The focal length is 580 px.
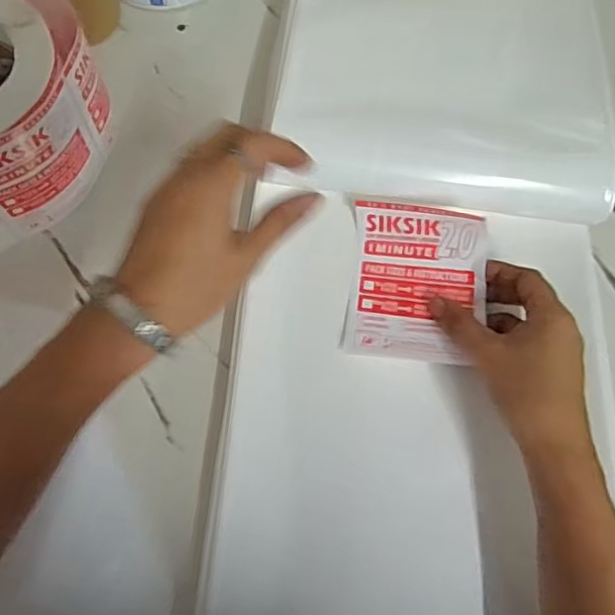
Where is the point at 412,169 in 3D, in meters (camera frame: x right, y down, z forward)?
(0.077, -0.106, 0.437)

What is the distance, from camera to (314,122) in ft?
1.418

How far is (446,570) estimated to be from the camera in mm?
413

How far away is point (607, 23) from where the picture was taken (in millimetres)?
546

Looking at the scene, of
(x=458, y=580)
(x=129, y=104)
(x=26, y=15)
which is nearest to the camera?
(x=26, y=15)

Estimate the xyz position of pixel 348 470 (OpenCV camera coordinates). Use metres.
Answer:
(0.024, 0.105, 0.419)

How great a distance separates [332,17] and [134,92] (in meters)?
0.187

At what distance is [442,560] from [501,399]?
113 millimetres

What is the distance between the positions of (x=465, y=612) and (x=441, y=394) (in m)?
0.129

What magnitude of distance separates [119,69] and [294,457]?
0.363 metres

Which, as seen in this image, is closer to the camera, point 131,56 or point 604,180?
point 604,180

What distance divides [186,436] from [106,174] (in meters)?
0.223

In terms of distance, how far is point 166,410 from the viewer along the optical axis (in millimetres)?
430

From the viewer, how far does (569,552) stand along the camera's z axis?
0.358 metres

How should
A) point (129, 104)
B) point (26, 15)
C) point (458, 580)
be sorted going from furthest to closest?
point (129, 104), point (458, 580), point (26, 15)

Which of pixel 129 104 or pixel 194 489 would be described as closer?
pixel 194 489

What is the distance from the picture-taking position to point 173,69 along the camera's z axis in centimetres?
50.2

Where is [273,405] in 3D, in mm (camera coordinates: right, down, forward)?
(-26, 64, 416)

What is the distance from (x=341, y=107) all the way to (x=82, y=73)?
0.196 meters

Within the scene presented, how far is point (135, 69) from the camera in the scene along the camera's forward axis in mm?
494

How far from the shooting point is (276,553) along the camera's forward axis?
401mm

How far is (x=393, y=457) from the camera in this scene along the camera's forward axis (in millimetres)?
422

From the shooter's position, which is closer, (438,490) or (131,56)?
(438,490)
